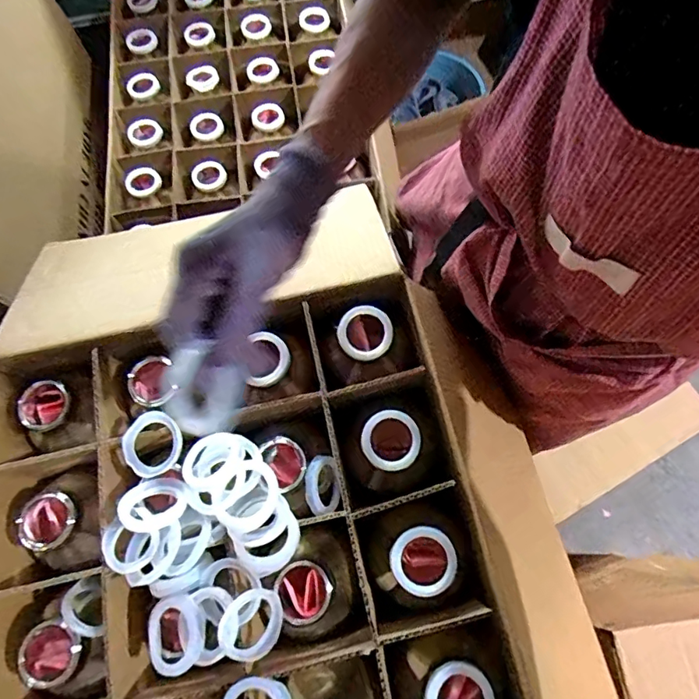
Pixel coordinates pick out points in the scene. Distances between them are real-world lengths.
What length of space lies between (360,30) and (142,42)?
80.3cm

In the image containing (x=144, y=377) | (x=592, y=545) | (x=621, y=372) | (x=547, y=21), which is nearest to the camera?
(x=547, y=21)

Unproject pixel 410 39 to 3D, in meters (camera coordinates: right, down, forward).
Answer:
(0.046, -0.234, 0.362)

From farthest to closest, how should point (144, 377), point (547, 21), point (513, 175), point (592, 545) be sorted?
1. point (592, 545)
2. point (144, 377)
3. point (513, 175)
4. point (547, 21)

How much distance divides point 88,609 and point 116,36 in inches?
37.64

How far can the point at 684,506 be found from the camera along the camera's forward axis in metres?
1.346

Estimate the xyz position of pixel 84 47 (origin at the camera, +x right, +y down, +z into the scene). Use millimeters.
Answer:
(-621, -709, 1153)

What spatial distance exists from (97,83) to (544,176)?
110.5cm

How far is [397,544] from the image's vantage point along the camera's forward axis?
45.6cm

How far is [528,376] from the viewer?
52.0cm

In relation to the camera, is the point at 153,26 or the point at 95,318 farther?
the point at 153,26

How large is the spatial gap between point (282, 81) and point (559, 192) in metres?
0.820

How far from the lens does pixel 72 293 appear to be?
0.583 meters

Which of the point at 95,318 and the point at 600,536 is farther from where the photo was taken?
the point at 600,536

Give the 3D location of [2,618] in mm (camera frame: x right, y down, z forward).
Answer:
(-328, 254, 489)

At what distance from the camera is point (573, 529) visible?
1.339m

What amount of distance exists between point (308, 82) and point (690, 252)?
33.56 inches

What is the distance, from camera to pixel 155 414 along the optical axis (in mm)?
497

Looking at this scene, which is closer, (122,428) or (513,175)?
(513,175)

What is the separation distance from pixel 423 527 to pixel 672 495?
1245 mm

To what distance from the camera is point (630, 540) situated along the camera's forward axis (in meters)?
1.321

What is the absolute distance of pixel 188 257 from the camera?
0.944 feet

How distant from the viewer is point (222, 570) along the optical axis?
45.4 centimetres
